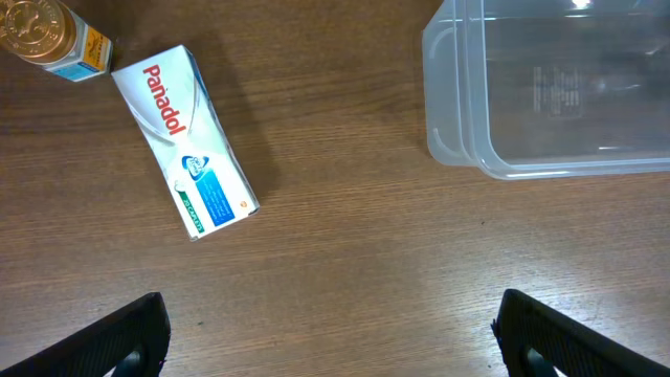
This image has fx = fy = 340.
Give me the range from the camera to the spot at pixel (609, 123). Answer in meters. Leave out the unit.
=> 0.283
Determine whether the spot at pixel (522, 111) is positioned at a distance of less than 0.38 metres from the camera.
=> yep
how about the spot at pixel (410, 130), is it farther than 0.15 metres from the camera
=> yep
How far would I have to move to get from the spot at pixel (313, 287) to the spot at pixel (410, 130) in a straight line? Answer in meters. Leave out the unit.
=> 0.145
Report the depth value at the spot at pixel (110, 271). Answer in meters. Leave out the unit.
=> 0.252
What is the depth value of the spot at pixel (426, 214)? Answer in meters. Leave out the unit.
=> 0.272
Estimate the distance between the camera and the spot at pixel (221, 96). Answer in meters. Leave out the unit.
=> 0.254
dist the spot at pixel (609, 123) to the spot at pixel (110, 271)? Answer in meters. Leave out the unit.
=> 0.417
